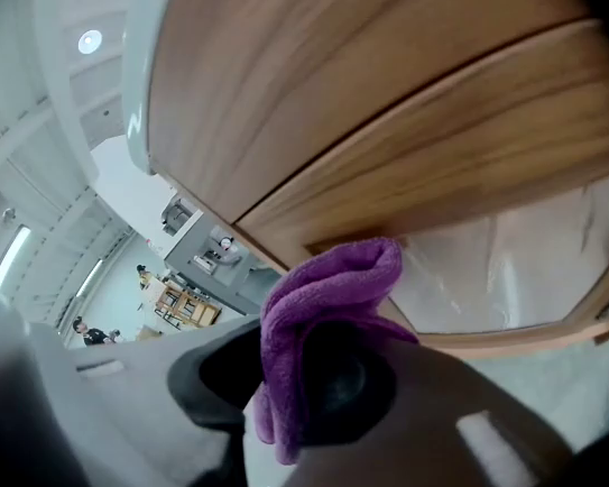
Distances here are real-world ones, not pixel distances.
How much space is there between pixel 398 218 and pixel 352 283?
34mm

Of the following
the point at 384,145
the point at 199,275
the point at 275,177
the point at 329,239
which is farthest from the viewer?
the point at 199,275

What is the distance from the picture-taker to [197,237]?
680mm

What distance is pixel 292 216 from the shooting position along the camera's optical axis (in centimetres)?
8.5

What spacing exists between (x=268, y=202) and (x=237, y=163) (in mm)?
25

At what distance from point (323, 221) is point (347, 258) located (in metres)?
0.022

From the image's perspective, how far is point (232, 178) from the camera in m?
0.075

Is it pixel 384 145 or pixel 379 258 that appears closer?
pixel 384 145

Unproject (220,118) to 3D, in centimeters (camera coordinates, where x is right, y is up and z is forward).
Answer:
(-3.1, 4.7, 4.9)

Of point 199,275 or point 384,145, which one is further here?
point 199,275

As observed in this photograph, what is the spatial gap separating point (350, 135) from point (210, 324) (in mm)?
2209

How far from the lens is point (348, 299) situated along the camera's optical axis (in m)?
0.074

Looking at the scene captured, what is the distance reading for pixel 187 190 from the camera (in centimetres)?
9.6

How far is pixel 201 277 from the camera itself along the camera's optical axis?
0.668 m

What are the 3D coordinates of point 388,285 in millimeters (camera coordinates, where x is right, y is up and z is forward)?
(39, -20, 74)

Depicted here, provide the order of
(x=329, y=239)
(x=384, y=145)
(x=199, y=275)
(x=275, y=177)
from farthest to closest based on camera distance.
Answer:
(x=199, y=275) → (x=329, y=239) → (x=275, y=177) → (x=384, y=145)

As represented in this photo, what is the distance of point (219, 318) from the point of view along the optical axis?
1728mm

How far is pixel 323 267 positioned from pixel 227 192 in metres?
0.067

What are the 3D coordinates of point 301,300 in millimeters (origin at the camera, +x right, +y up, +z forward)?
(-1, -26, 75)

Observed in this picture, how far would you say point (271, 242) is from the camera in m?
0.116

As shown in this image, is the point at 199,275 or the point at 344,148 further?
the point at 199,275

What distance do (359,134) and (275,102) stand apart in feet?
0.090

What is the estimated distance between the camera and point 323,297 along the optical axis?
7.5cm
